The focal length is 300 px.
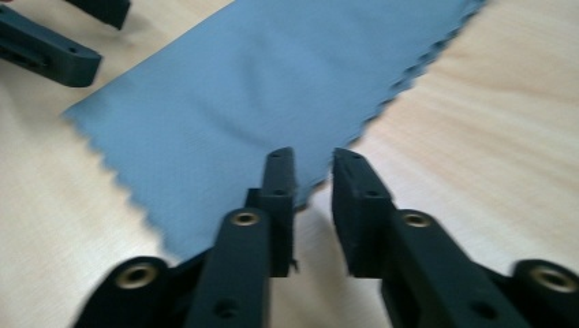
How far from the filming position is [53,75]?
14.0 centimetres

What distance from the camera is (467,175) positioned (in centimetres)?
12.5

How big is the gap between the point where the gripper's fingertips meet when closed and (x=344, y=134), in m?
0.038

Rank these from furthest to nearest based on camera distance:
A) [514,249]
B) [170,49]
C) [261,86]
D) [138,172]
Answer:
[170,49] → [261,86] → [138,172] → [514,249]

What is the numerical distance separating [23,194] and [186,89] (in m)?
0.087

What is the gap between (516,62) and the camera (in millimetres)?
160

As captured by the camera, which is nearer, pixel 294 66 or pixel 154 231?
pixel 154 231

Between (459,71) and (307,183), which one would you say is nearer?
(307,183)

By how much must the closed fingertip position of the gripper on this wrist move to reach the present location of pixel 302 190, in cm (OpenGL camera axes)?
(-0.3, -0.5, -1.3)

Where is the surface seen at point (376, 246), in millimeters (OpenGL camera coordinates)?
(22, -21, -73)

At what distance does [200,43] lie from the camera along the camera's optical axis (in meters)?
0.181

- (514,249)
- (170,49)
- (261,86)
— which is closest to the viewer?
(514,249)

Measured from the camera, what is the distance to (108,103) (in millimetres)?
158

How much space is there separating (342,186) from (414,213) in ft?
0.068

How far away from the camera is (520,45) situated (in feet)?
0.549

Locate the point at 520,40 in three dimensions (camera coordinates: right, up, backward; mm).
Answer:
(134, 71, -170)

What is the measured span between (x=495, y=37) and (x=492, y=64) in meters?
0.026

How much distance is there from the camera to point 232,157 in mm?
135

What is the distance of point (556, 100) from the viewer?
14.5 cm

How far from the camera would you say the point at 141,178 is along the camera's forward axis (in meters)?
0.132

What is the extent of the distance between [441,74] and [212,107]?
12.3 centimetres

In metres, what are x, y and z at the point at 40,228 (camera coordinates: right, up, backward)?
(-0.102, -0.027, -0.121)

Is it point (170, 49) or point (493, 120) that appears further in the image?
point (170, 49)

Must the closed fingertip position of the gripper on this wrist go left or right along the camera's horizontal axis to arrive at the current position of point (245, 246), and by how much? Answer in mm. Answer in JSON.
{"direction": "left", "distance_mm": 18}

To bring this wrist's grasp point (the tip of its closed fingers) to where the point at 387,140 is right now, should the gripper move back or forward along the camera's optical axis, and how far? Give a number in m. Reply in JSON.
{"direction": "forward", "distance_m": 0.024}

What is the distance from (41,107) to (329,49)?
0.527 feet

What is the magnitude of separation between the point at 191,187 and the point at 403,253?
0.094 metres
